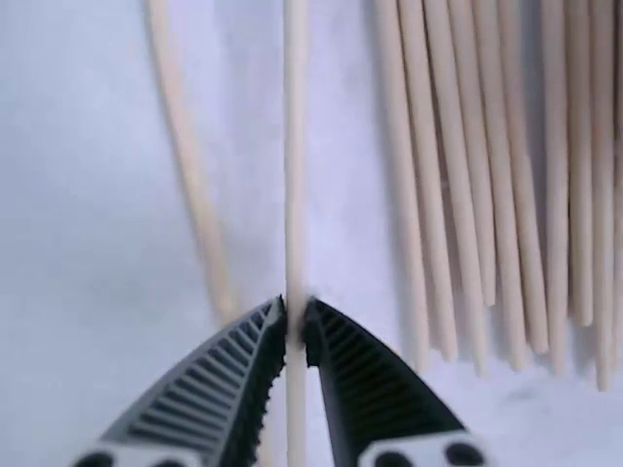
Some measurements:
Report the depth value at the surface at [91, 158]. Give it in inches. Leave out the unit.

5.5

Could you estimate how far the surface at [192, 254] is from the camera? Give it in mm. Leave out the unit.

149

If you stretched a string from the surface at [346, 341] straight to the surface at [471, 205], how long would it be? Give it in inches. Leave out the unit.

2.4

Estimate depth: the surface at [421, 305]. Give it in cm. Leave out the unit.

15.0

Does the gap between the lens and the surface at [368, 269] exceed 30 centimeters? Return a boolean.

false

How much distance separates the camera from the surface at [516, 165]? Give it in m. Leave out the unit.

0.132

